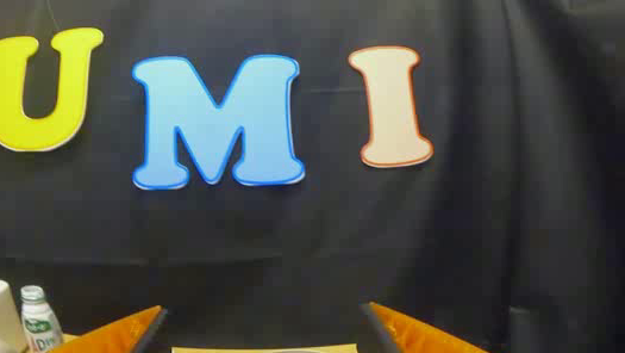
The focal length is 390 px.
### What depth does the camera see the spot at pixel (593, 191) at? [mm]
I'd say 665 millimetres.

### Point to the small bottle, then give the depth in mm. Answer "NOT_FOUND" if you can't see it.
(41, 320), 438 millimetres

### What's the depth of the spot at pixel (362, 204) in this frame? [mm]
Maybe 806 millimetres.

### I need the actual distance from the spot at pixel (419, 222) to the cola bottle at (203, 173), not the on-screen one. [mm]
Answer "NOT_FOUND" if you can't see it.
NOT_FOUND

